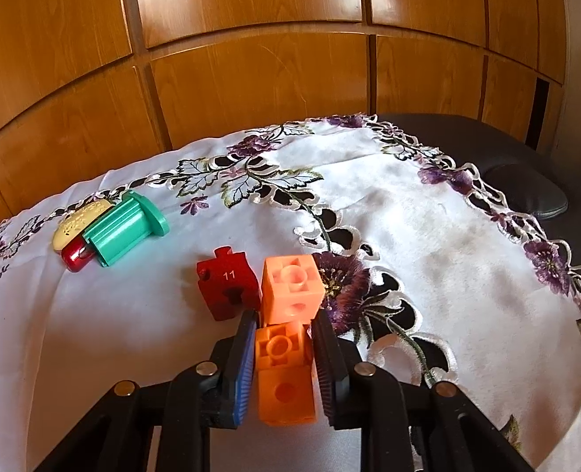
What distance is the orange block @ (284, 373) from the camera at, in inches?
about 3.8 in

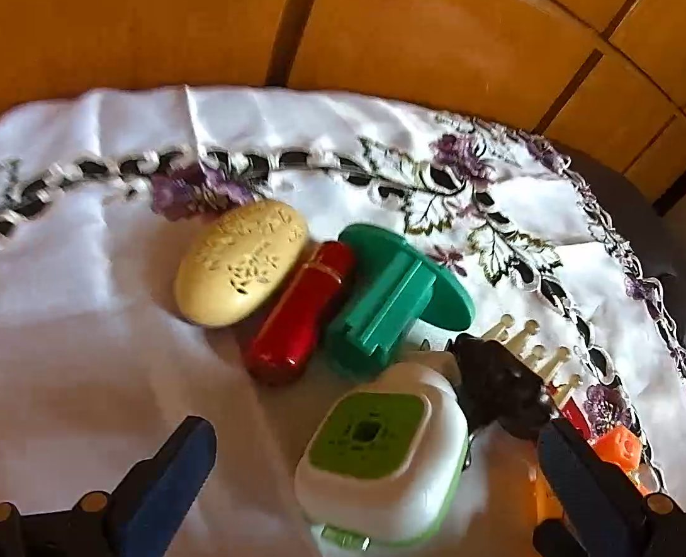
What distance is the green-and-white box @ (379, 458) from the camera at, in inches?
about 4.1 in

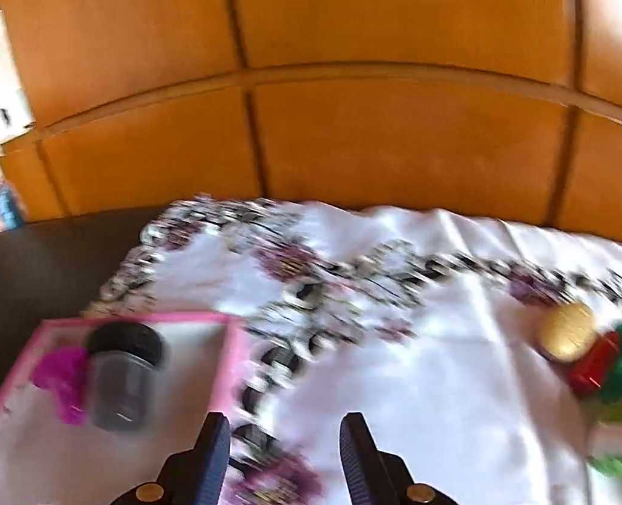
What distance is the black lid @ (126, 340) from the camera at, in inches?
about 8.2 in

